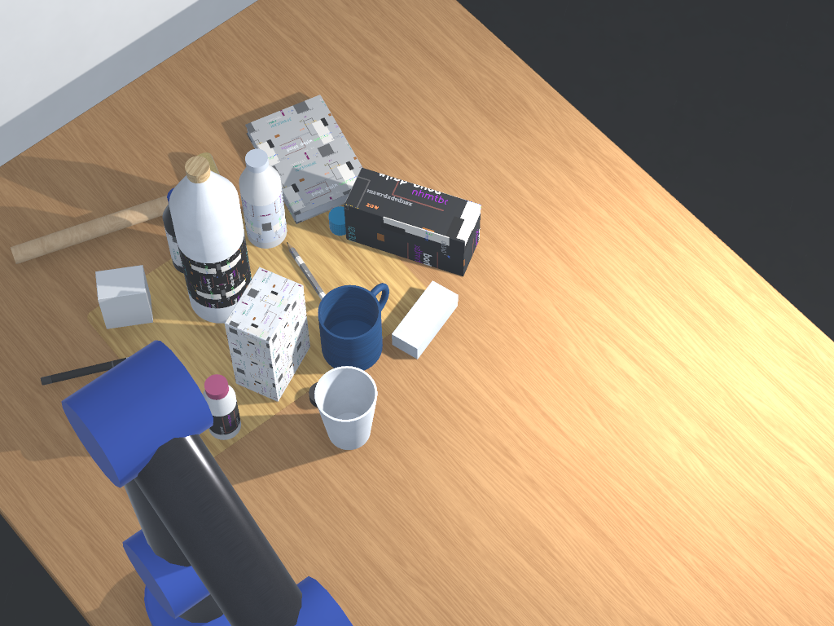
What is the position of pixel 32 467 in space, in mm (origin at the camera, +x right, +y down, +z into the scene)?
(-501, 201, 2453)

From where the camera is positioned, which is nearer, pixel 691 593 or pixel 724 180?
pixel 691 593

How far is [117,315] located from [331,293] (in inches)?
11.61

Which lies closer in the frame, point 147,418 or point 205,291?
point 147,418

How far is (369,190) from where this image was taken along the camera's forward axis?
2.559m

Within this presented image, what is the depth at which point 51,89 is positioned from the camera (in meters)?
2.803

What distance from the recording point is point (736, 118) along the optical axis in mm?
3681

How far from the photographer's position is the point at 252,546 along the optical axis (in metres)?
1.988

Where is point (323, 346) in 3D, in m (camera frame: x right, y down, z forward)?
(-0.124, 0.044, 2.497)

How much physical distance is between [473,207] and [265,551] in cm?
71.3

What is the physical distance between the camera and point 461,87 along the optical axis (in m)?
2.756

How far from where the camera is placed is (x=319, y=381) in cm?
239.4

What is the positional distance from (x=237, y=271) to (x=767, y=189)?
1457mm

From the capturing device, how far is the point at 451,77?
276.5cm

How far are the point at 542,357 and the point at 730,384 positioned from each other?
25.2cm

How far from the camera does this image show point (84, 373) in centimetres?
251.2

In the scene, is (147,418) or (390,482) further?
(390,482)
